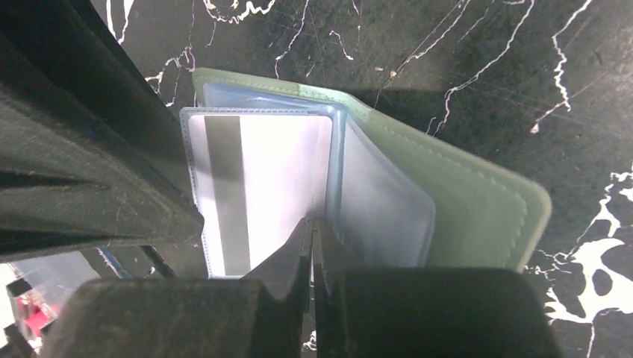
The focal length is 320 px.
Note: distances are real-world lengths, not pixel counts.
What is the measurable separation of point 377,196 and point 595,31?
7.5cm

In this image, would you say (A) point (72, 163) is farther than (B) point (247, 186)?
No

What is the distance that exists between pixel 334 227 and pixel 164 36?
0.129 meters

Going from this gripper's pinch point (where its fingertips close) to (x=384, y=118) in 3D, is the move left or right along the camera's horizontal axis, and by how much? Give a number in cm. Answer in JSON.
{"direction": "right", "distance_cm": 2.5}

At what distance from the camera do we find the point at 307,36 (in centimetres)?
12.4

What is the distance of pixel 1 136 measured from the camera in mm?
73

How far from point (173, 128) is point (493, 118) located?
0.365 feet

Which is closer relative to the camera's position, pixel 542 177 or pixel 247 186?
pixel 542 177

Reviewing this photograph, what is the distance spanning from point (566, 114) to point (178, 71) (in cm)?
16.8

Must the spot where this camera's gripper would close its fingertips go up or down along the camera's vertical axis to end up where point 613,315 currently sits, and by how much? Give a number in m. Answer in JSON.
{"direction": "down", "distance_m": 0.025}

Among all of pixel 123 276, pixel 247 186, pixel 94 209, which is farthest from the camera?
pixel 123 276

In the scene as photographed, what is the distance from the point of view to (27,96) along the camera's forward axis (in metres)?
0.068

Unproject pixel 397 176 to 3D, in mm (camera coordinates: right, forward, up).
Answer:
(26, 104, 2)

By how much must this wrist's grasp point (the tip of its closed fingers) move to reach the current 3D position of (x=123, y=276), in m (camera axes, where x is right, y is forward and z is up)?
(-0.200, 0.186, -0.079)

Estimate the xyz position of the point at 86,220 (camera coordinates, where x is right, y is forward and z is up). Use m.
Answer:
(-0.069, 0.096, -0.011)

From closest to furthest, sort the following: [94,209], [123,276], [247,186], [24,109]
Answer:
[24,109]
[94,209]
[247,186]
[123,276]

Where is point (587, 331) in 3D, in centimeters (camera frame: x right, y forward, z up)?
(9.5, 11.3, -5.3)

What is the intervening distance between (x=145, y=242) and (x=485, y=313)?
10.8cm

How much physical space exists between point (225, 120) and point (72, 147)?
48mm

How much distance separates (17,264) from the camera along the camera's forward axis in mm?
602

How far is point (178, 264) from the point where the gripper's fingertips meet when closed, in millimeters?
160

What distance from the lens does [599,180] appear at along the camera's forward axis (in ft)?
0.309

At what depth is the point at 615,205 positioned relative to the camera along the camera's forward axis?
9.5 cm

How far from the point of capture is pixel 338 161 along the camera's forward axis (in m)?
0.129

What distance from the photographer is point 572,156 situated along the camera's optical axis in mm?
95

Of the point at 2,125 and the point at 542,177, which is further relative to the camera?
the point at 542,177

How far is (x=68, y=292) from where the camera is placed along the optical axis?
48.5cm
